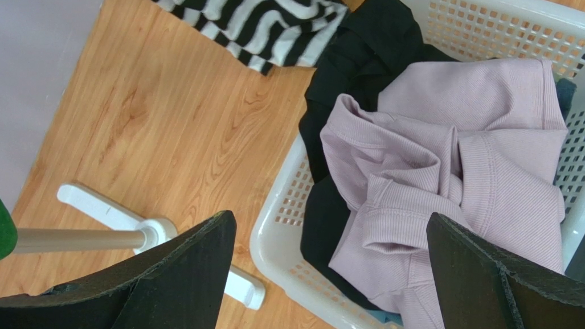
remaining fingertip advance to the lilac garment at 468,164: 10.2 centimetres.
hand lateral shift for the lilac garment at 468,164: Right by 10.1 centimetres.
